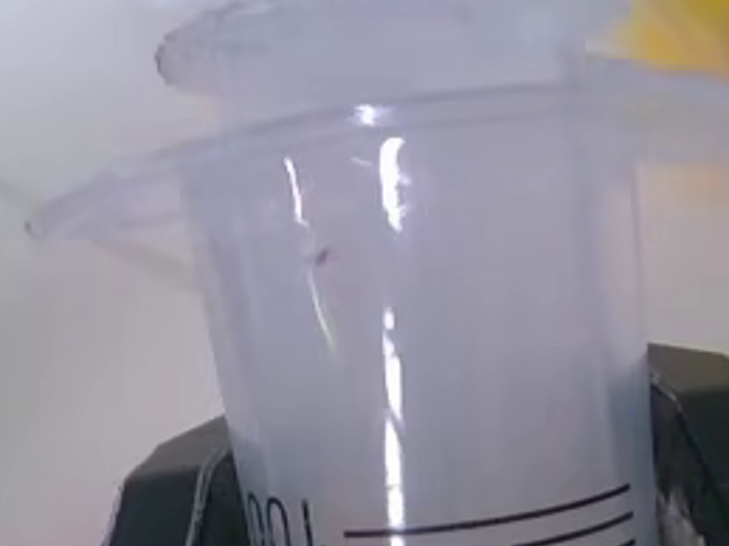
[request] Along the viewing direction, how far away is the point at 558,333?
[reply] 0.078 m
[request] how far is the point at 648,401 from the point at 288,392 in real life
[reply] 0.027 m
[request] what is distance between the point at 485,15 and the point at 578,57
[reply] 0.008 m
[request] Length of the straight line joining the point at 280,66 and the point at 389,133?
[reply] 0.010 m
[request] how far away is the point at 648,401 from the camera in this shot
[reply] 0.084 m
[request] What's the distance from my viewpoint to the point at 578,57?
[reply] 0.082 m
